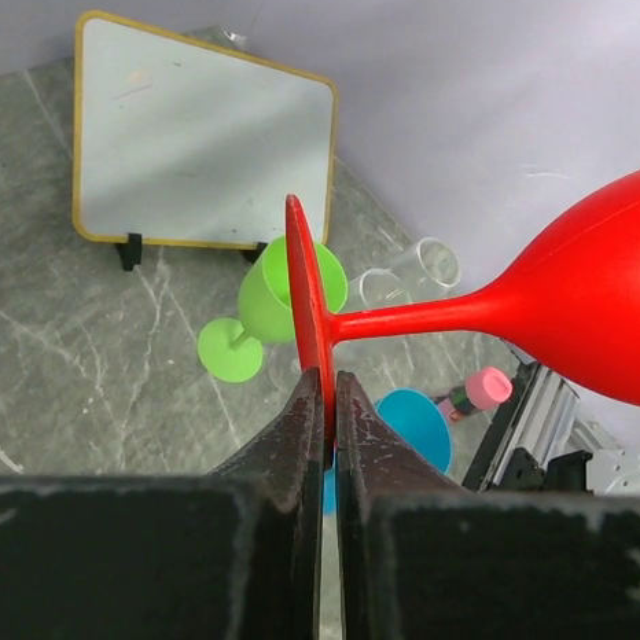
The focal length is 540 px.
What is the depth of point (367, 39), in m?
0.755
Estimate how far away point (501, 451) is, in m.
0.738
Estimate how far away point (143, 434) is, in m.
0.489
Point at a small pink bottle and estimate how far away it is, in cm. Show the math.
Pixel: (484, 389)
Edge pixels: (466, 380), (482, 410)
Span in the image = sqrt((482 - 466)**2 + (410 - 380)**2) = 34 px
Actual span ~ 3.8 cm
Distance from the camera = focal length * actual span / span in the image = 540 * 3.8 / 34 = 60.4 cm
